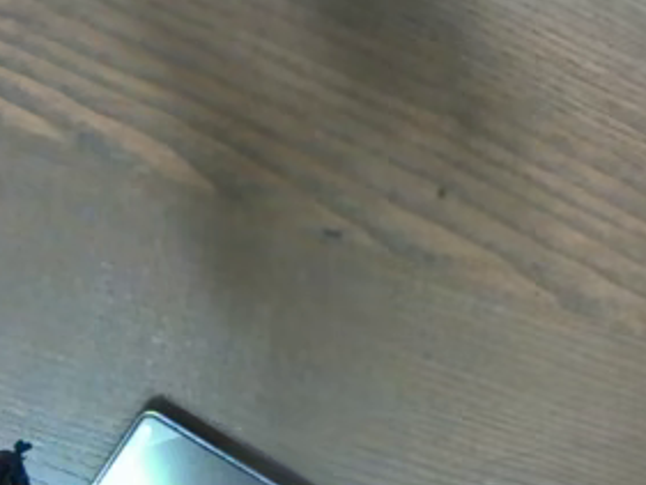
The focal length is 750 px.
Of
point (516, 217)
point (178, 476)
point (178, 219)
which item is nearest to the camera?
point (178, 476)

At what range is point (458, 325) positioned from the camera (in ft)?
1.068

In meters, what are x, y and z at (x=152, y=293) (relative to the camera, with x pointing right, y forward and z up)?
(-0.067, 0.305, -0.020)

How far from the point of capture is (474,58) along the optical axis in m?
0.349

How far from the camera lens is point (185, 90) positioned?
0.321 metres

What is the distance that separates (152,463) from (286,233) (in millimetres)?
104

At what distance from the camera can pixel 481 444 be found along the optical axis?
31.8 centimetres

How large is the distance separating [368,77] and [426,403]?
0.482 ft

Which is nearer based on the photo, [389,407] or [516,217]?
[389,407]

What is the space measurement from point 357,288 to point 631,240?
0.138 m

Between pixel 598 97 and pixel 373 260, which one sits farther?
pixel 598 97

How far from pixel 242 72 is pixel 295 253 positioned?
8.2 cm

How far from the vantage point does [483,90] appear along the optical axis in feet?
1.139

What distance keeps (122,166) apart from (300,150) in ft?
0.240

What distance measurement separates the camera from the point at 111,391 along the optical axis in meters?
0.297

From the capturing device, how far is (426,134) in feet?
1.109

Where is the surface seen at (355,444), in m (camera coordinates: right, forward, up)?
(0.014, 0.309, -0.083)

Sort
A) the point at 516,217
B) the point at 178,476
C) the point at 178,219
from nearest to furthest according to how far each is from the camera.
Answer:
1. the point at 178,476
2. the point at 178,219
3. the point at 516,217

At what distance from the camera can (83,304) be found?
0.984 ft

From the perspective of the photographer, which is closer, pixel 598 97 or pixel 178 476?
pixel 178 476

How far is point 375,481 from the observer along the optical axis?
30.8cm

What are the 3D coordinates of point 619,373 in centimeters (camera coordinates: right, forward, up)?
(13.8, 33.5, -6.1)

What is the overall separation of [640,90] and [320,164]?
170 mm
